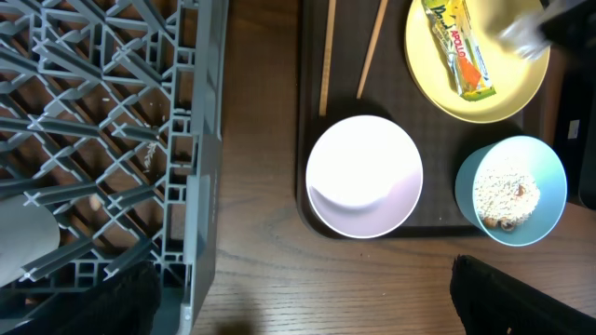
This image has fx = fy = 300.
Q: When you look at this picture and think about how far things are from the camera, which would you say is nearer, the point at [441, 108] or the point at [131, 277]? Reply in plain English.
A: The point at [131, 277] is closer to the camera.
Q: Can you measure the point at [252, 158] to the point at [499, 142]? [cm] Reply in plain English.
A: Looks like 27.1 cm.
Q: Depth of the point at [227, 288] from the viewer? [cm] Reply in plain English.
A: About 32.4 cm from the camera.
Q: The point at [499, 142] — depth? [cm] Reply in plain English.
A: The camera is 33.1 cm from the point at [499, 142].
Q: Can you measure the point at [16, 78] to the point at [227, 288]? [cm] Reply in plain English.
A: About 28.2 cm apart.
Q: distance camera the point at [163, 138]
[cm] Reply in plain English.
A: Somewhere near 29.9 cm.
